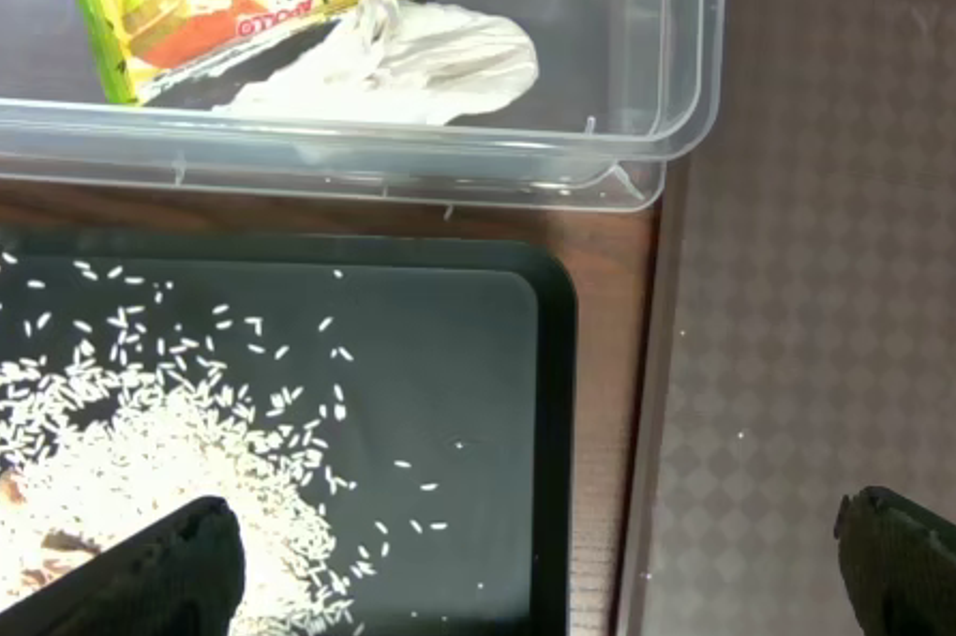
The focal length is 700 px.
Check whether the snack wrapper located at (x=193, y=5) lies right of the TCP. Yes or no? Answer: no
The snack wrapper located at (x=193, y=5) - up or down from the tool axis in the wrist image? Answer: Looks like up.
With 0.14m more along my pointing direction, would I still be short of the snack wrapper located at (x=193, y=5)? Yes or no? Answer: yes
